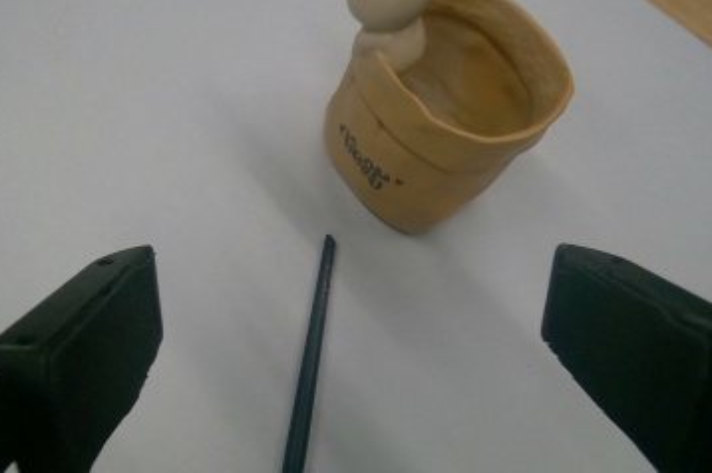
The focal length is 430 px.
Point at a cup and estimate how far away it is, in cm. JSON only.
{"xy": [448, 146], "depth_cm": 14.3}
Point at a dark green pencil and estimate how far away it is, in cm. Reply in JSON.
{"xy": [317, 332], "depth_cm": 18.4}
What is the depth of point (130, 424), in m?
0.166
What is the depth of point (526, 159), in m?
0.234
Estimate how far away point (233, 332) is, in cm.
18.3
